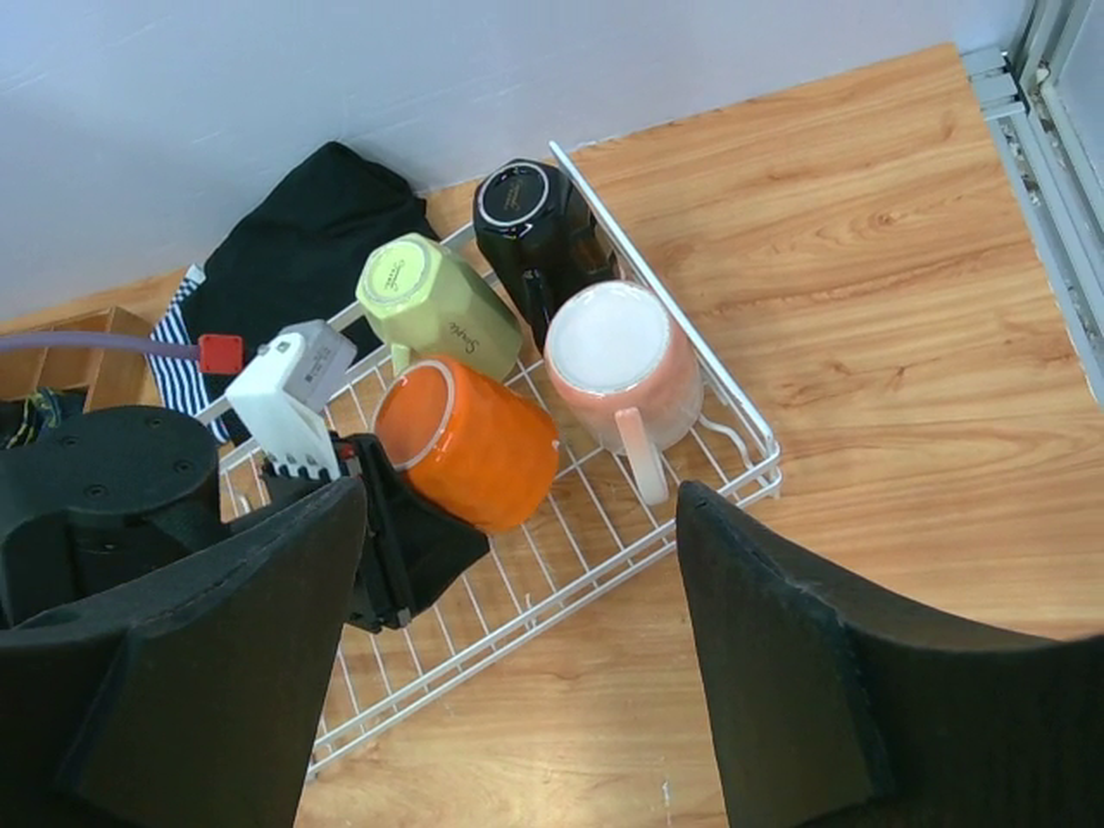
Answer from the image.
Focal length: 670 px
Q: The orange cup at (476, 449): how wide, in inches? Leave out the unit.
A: 3.0
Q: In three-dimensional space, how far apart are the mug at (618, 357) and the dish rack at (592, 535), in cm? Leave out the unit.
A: 16.2
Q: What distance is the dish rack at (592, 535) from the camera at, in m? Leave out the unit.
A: 0.486
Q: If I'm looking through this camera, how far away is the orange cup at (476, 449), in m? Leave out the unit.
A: 0.362
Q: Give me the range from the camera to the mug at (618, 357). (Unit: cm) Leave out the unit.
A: 37.8
